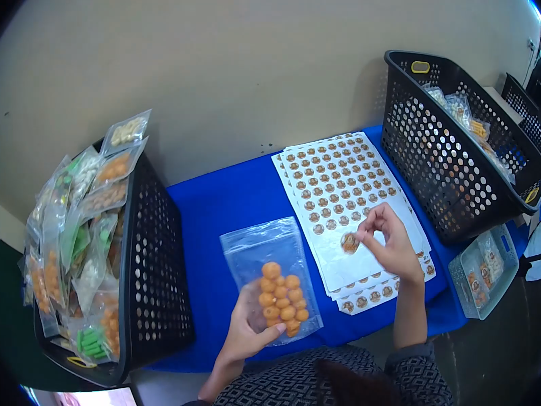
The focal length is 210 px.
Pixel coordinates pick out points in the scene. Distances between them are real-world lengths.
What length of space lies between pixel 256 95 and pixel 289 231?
421 mm

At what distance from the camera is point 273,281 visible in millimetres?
243

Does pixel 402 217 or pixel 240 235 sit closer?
pixel 240 235

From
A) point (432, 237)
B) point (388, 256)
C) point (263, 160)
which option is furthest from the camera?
point (263, 160)

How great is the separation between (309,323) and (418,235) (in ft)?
1.497

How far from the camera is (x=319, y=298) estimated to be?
18.54 inches

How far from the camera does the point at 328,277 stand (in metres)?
0.494

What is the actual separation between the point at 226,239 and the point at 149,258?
201mm

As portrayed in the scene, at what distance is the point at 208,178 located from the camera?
710 millimetres

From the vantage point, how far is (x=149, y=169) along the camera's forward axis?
43.5 cm

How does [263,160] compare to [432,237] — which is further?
[263,160]

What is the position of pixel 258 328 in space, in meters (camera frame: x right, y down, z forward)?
(-0.017, 0.165, 0.237)

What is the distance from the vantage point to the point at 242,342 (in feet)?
0.710

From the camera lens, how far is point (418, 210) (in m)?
0.521

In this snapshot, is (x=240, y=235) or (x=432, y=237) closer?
(x=240, y=235)

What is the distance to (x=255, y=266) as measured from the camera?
0.799ft

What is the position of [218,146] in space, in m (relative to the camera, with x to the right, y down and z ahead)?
(-0.169, -0.180, 0.639)

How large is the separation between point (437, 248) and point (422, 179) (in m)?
0.213

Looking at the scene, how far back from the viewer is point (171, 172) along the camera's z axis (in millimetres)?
659

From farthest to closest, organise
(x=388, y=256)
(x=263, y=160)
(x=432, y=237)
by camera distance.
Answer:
(x=263, y=160) → (x=432, y=237) → (x=388, y=256)

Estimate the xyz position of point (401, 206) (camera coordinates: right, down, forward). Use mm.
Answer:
(402, 12, 547)

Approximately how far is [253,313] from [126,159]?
0.358 metres

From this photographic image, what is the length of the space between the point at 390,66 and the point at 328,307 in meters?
0.640
